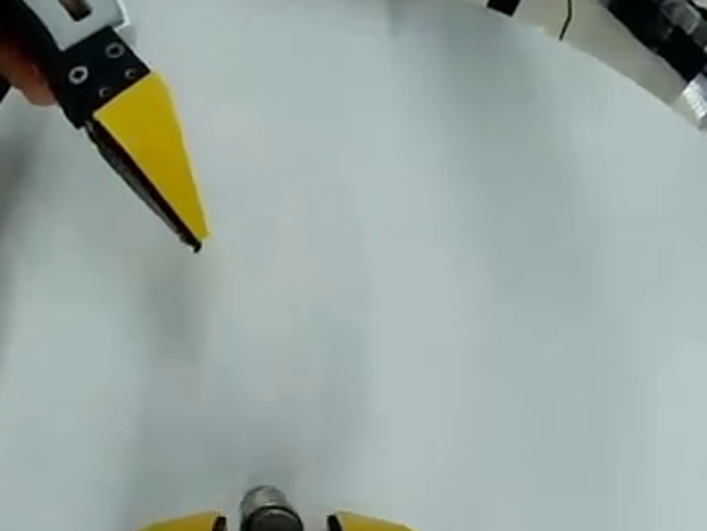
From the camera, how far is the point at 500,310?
0.619 ft

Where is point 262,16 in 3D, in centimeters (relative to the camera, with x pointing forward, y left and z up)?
(26.4, 5.4, 18.3)

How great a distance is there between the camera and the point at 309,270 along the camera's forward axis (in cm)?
17.4

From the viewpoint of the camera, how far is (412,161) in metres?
0.218

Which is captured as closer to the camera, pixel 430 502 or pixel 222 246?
pixel 430 502

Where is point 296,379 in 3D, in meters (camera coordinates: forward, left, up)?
(0.151, 0.021, -0.042)

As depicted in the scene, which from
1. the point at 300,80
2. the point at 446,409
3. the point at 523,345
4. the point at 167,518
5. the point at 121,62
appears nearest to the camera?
the point at 121,62

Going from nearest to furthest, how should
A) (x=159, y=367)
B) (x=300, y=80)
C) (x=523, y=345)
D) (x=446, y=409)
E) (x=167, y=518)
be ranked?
1. (x=167, y=518)
2. (x=159, y=367)
3. (x=446, y=409)
4. (x=523, y=345)
5. (x=300, y=80)

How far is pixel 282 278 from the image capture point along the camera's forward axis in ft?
0.554

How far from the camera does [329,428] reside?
14.5cm

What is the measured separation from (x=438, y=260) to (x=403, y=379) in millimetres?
59

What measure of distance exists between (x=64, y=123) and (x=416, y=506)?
0.256m

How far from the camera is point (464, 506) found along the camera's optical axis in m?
0.144

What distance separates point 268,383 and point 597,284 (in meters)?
0.191

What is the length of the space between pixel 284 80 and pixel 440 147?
0.315 ft

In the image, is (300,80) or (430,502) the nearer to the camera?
(430,502)

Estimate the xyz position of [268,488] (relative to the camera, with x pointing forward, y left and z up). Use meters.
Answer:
(0.128, 0.027, -0.076)

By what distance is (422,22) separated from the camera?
306mm

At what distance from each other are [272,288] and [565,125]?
0.263 meters

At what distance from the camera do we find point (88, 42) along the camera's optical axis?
0.292ft

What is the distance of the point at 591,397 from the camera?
182 mm

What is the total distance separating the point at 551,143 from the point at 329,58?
0.158m
